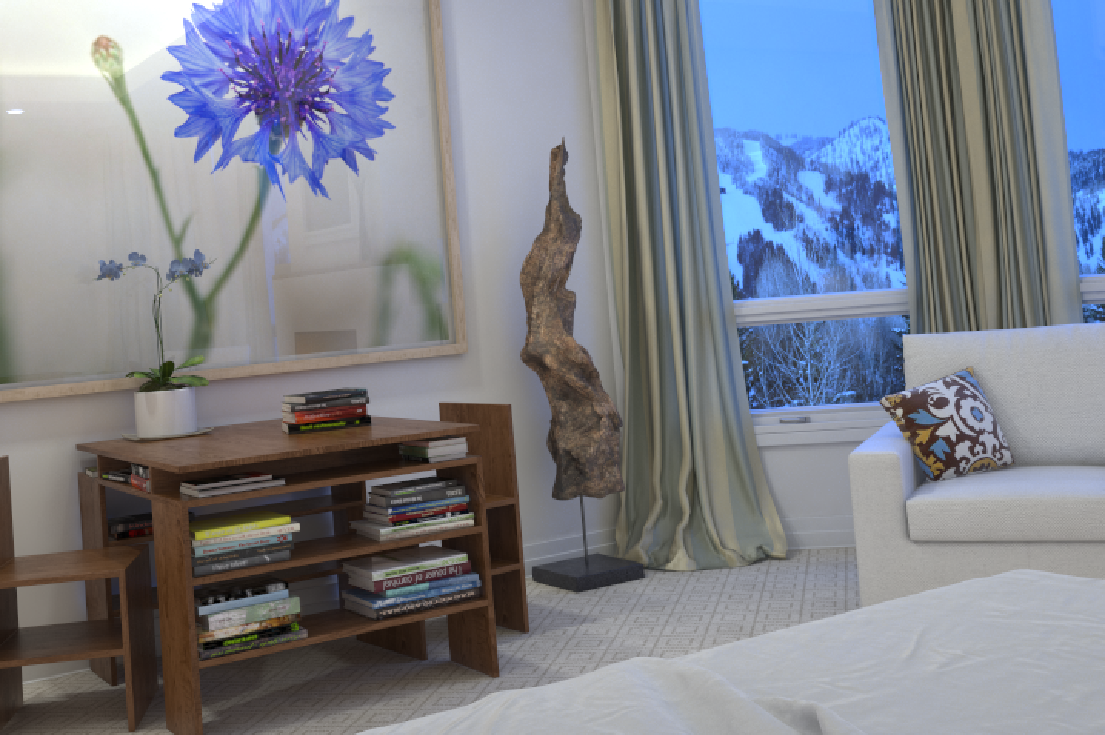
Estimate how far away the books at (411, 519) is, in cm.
328.8
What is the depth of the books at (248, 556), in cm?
303.6
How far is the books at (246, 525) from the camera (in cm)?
305.0
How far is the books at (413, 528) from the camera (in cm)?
329.2
